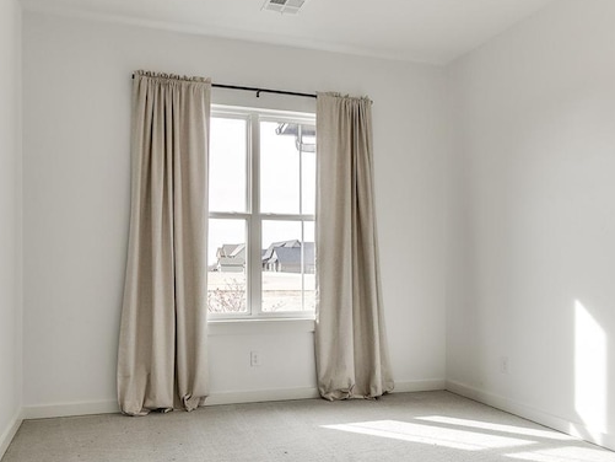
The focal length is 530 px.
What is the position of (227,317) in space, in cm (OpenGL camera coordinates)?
(-61, -66, -405)

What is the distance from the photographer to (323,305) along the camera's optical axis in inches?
164

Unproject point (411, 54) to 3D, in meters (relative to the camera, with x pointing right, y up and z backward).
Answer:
(0.87, 1.48, -4.59)

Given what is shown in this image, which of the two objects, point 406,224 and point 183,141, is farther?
point 406,224

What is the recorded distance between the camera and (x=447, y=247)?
465 cm

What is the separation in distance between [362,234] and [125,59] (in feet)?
7.28

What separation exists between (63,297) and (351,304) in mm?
2127

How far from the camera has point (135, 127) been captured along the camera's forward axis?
12.4 feet

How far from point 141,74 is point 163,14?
0.44 metres

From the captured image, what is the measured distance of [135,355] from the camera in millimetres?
3639

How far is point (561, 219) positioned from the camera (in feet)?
11.7

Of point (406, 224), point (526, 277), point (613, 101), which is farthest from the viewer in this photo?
point (406, 224)

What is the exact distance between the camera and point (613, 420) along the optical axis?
10.3 ft

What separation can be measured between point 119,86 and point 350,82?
1.84m

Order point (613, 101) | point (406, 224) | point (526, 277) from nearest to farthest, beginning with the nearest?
point (613, 101)
point (526, 277)
point (406, 224)

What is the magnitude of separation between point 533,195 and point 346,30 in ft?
5.96

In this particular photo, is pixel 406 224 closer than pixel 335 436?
No

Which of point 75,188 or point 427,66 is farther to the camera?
point 427,66

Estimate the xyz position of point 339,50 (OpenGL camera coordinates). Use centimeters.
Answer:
(26, 146, -442)

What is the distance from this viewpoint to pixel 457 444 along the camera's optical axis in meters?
3.17

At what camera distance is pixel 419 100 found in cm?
469

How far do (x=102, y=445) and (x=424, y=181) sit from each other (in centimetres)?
321

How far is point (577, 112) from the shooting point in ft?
11.4
